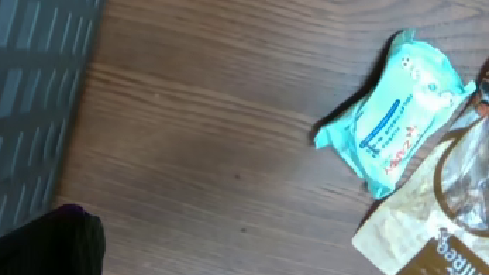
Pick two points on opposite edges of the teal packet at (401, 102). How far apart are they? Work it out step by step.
Real size: about 11.5 cm
Opposite edges: (351, 165), (442, 54)
Size in pixels = sqrt((442 - 351)^2 + (165 - 54)^2) = 144 px
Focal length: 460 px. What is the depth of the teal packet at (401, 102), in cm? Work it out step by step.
Distance = focal length * real size / size in pixels = 460 * 11.5 / 144 = 36.7 cm
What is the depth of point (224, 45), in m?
0.379
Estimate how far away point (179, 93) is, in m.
0.376
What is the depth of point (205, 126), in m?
0.377
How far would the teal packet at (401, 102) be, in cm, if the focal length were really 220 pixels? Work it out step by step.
Distance = focal length * real size / size in pixels = 220 * 11.5 / 144 = 17.6 cm
